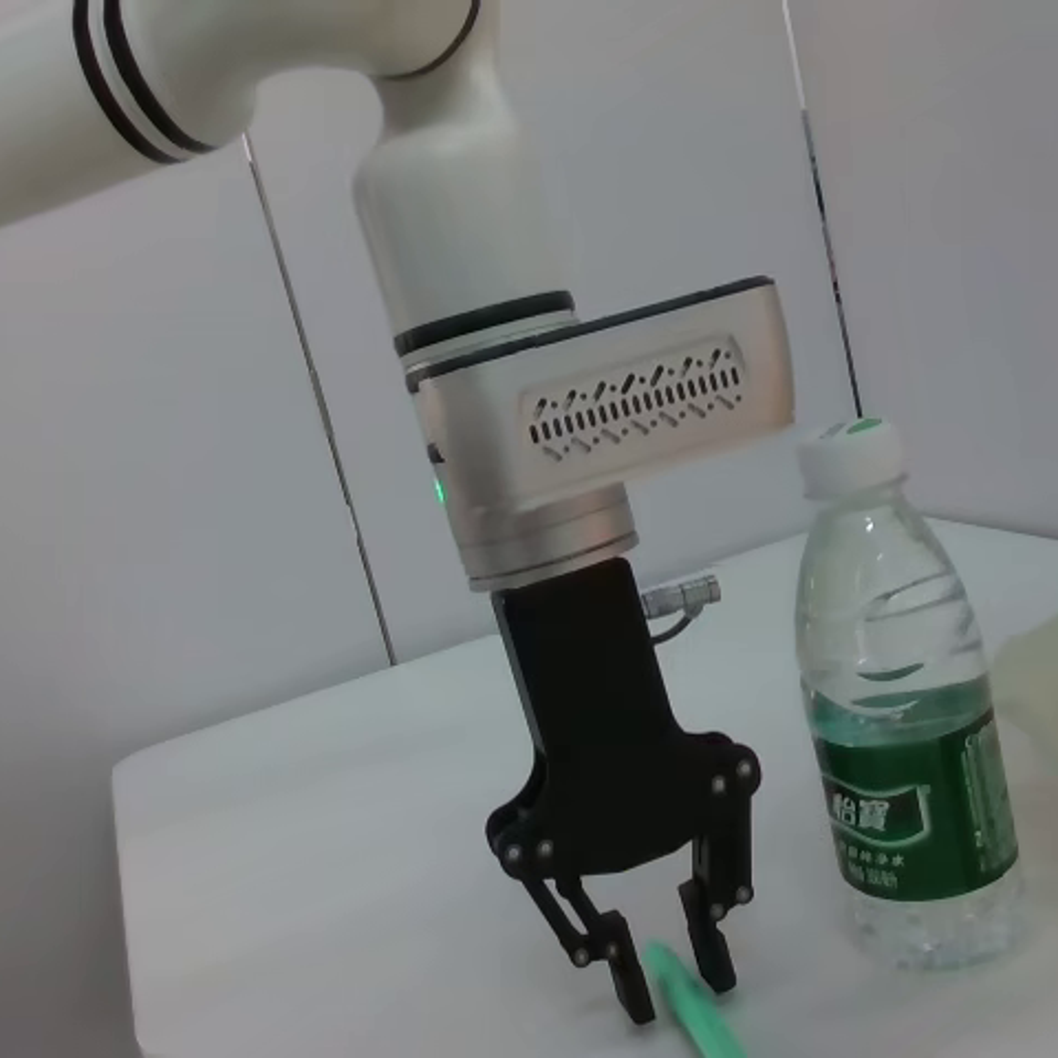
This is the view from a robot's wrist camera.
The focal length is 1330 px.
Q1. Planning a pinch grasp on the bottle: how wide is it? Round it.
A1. 6 cm

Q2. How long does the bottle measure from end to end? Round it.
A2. 18 cm

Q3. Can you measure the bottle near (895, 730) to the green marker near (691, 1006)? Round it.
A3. 11 cm

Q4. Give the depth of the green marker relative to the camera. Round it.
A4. 42 cm

